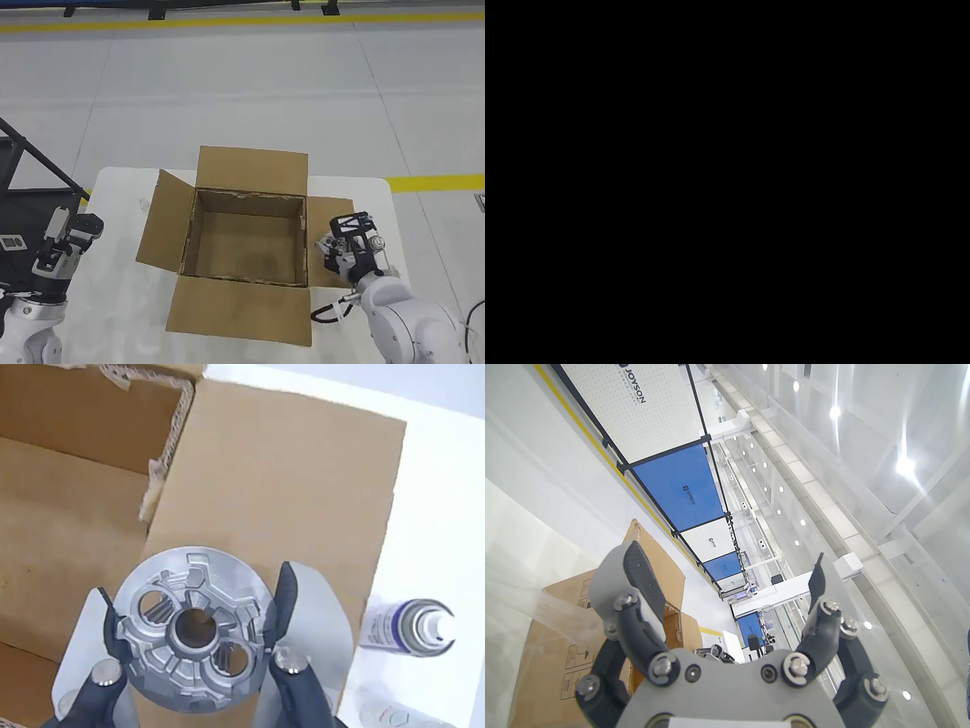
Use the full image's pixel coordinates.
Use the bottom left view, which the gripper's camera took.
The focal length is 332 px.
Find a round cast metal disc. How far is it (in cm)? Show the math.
Location: (195, 637)
Opposite edges: (194, 547), (194, 712)
Span in the image = 712 - 547 = 165 px
Physical span ≈ 5.6 cm
Distance from the camera = focal length * physical span / span in the image = 332 * 5.6 / 165 = 11.3 cm
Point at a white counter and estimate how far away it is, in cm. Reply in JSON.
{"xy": [441, 519], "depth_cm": 33.1}
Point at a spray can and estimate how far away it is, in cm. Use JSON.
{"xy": [409, 628], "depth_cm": 23.0}
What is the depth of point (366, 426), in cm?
17.2
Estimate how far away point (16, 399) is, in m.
0.28
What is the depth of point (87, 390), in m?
0.24
